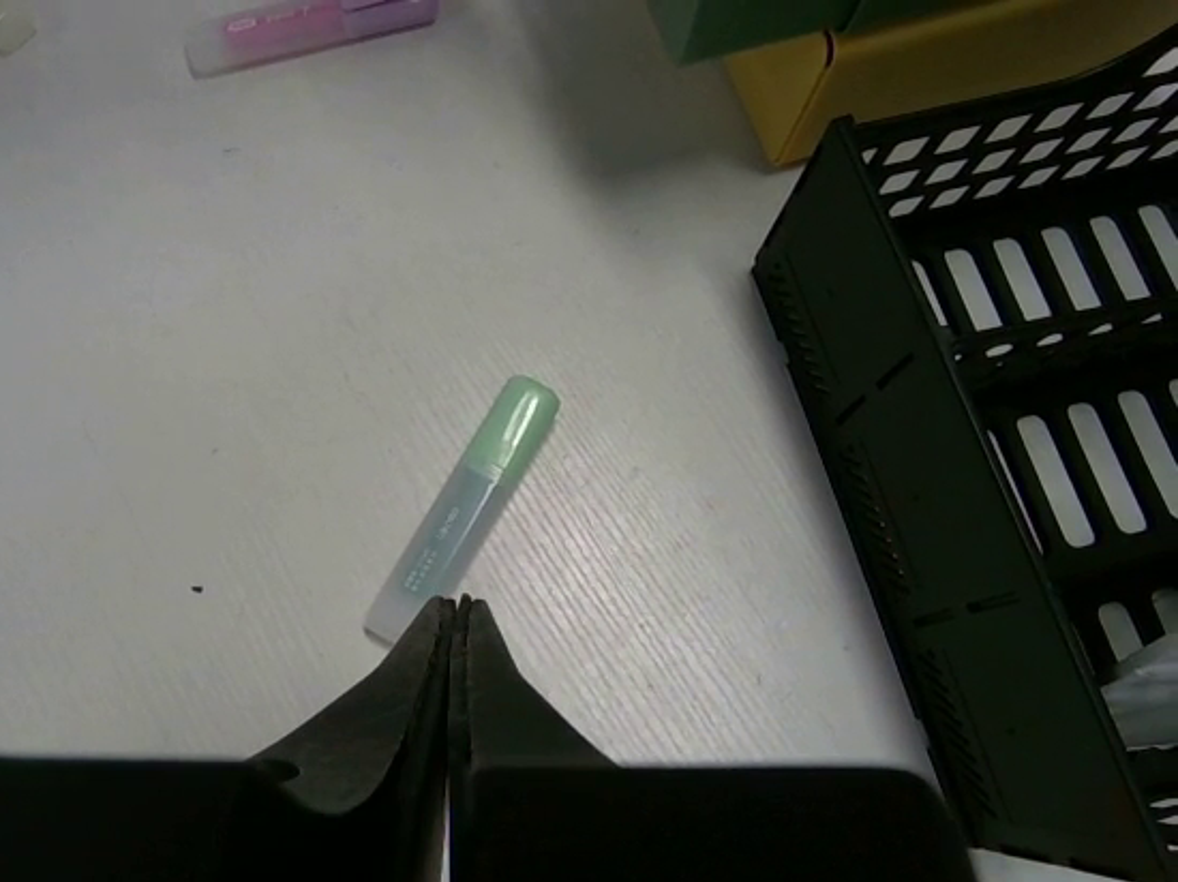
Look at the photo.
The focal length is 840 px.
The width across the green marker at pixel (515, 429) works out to 2.4 cm.
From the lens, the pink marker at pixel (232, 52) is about 38.9 cm away.
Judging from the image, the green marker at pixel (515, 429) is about 11.8 cm long.
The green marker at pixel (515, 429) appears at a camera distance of 33.4 cm.
